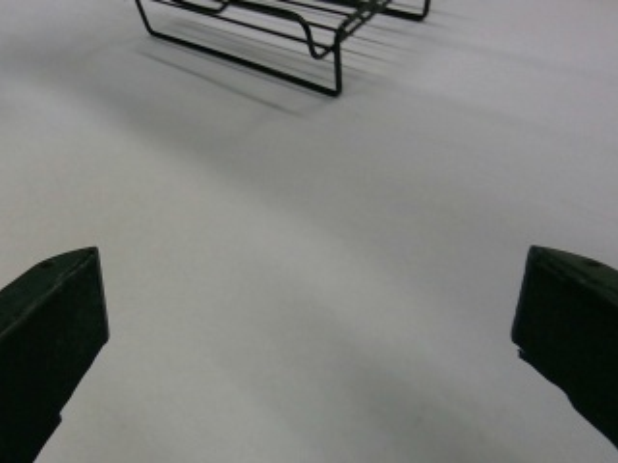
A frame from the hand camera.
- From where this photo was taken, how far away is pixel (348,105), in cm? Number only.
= 25.7
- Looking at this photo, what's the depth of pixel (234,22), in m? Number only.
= 0.339
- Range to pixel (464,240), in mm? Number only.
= 188
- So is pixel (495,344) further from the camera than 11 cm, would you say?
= yes
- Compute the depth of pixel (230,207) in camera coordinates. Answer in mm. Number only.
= 212
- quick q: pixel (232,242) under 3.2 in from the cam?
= no
